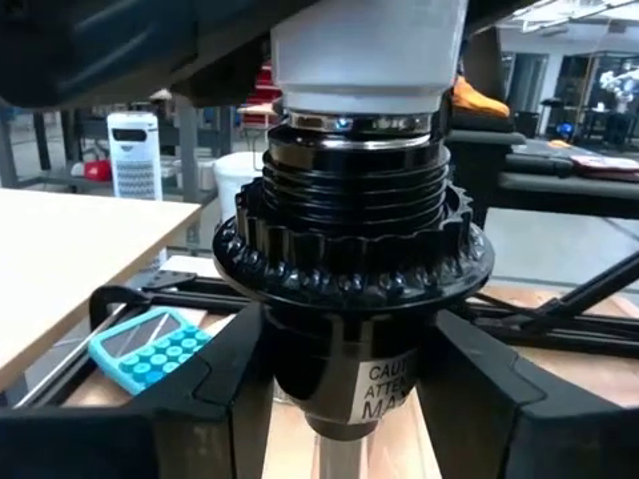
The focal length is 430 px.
* **how much farther pixel column 546, row 165 is than the glossy black ribbed socket at pixel column 349, row 253:** 32 inches
* **lens-to-pixel column 589, row 386 distance:** 19 inches
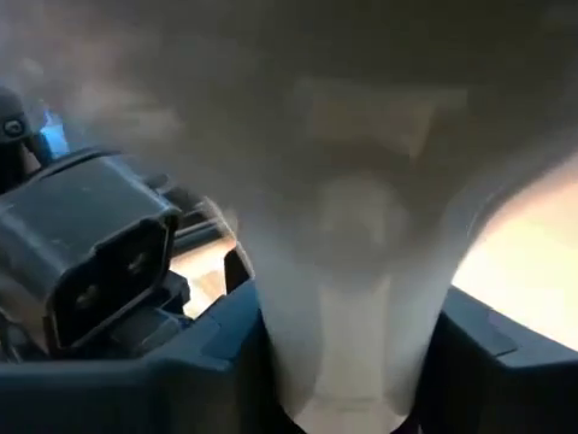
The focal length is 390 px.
* **lens-to-pixel column 33, row 162 distance:** 6 inches
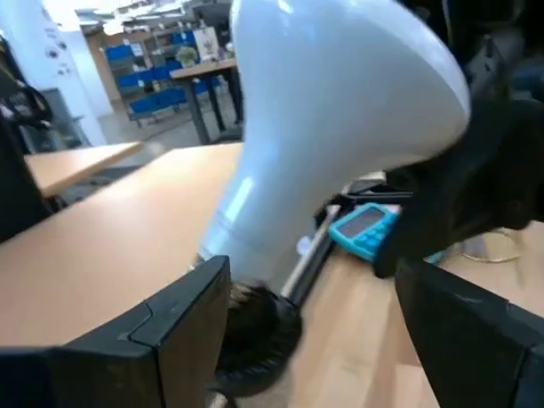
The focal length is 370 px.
* **lens-to-pixel column 281, row 207 distance:** 5 inches
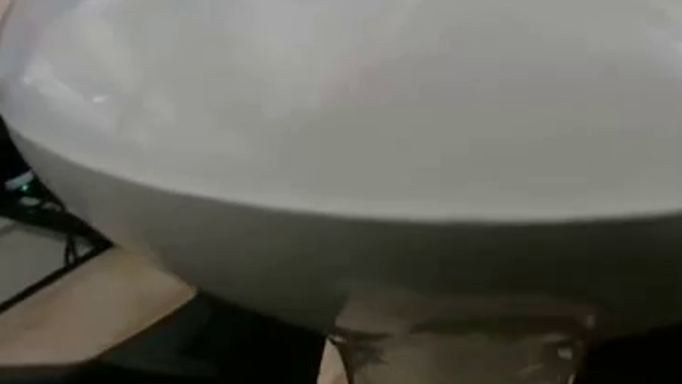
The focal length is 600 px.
* **lens-to-pixel column 234, row 316 distance:** 3 inches
